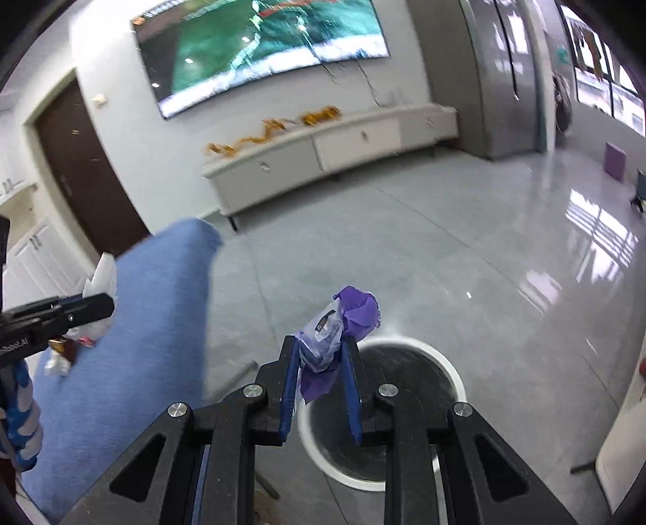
> What distance is pixel <263, 344> from the camera at? A rough figure will do. Write numbers in words.
Thirty inches
> What distance is pixel <225, 264> from the camera at? A rough figure will do. Write numbers in words.
Forty-seven inches
> Checking: how far is pixel <250, 302> from my camera right now? A rough figure will do. Write numbers in words.
Thirty-seven inches
> Which has the lower depth value, pixel <428, 226> or pixel <365, 135>?
Pixel <428, 226>
